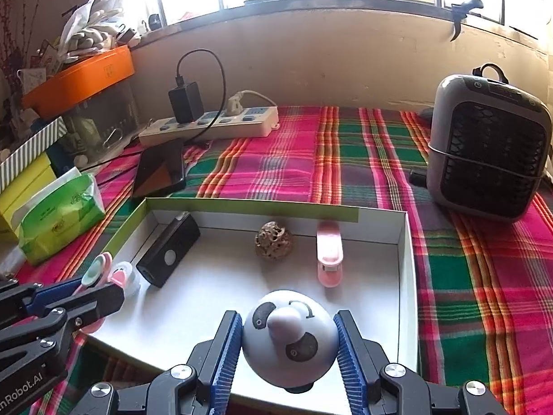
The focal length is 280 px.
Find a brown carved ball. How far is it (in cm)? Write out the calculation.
Position in the image: (272, 241)
Edge pixels: (257, 232), (289, 252)
Apparent size = sqrt((289 - 257)**2 + (252 - 232)**2) = 38 px
True size ~ 2.8 cm
Depth = focal length * true size / apparent size = 280 * 2.8 / 38 = 20.6 cm
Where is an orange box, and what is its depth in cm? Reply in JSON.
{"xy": [74, 85], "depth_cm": 33.2}
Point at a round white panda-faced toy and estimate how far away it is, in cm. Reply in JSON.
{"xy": [290, 341], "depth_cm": 10.3}
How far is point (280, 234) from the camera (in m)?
0.206
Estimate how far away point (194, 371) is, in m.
0.078
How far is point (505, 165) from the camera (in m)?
0.176
